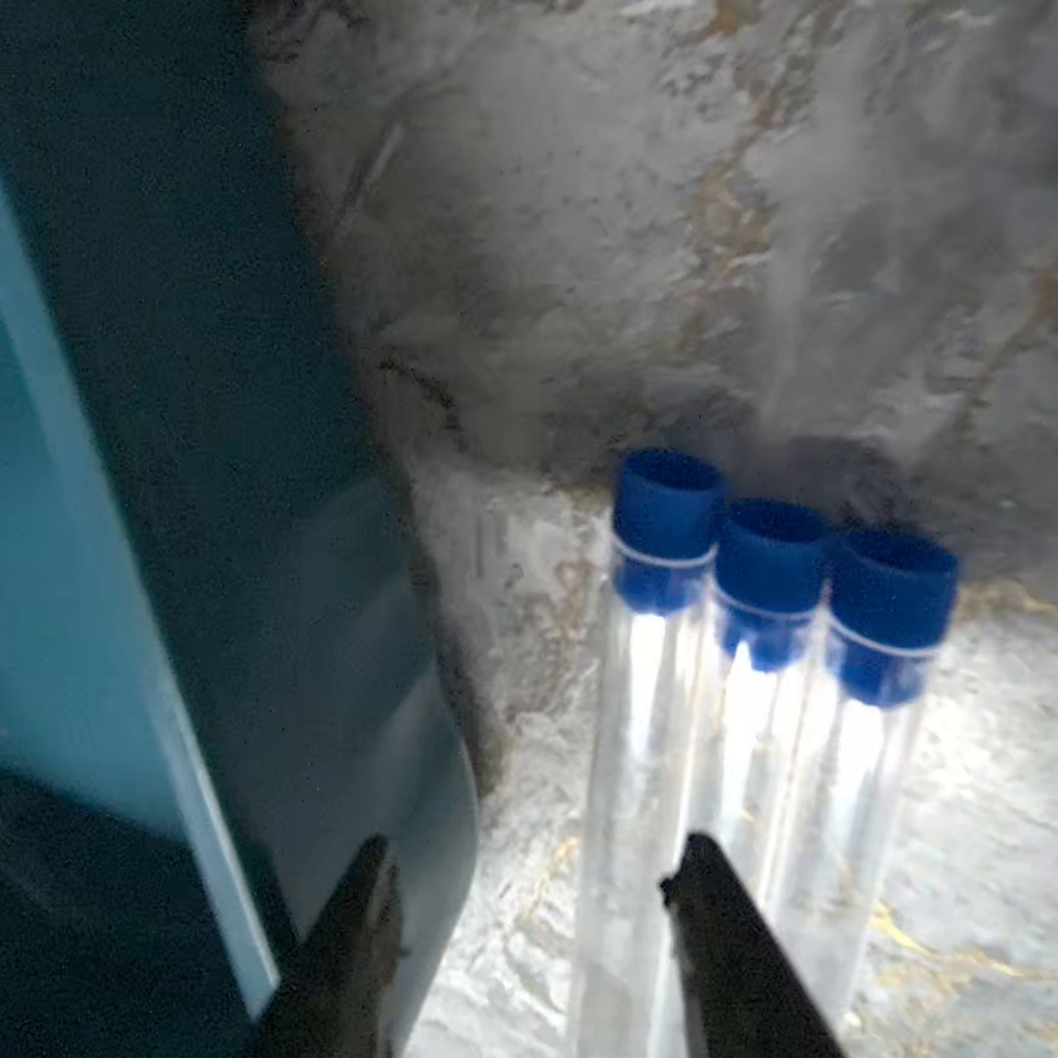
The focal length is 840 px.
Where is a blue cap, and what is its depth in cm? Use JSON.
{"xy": [668, 492], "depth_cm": 11.5}
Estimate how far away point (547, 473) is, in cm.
13.5
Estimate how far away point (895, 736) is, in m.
0.124
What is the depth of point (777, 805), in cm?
13.3
